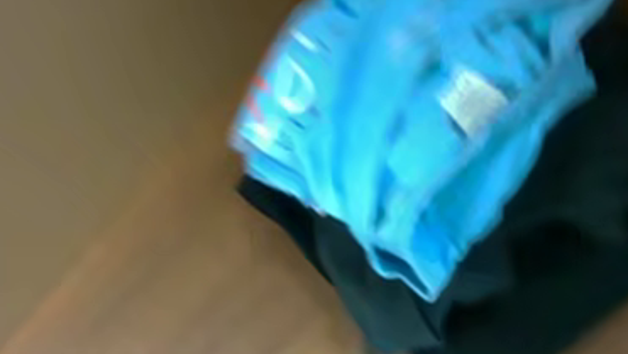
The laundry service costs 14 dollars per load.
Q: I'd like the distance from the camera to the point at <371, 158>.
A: Approximately 33.4 cm.
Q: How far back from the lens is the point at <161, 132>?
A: 60.9 cm from the camera.
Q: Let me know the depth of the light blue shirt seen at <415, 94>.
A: I'd estimate 33.5 cm.
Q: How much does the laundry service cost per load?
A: 14 dollars
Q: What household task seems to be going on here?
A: Sorting or handling laundry
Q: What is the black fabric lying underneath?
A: The light blue fabric
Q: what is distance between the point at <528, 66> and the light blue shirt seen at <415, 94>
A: It comes to 6.2 cm.
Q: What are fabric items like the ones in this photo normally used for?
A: Wearing as clothing
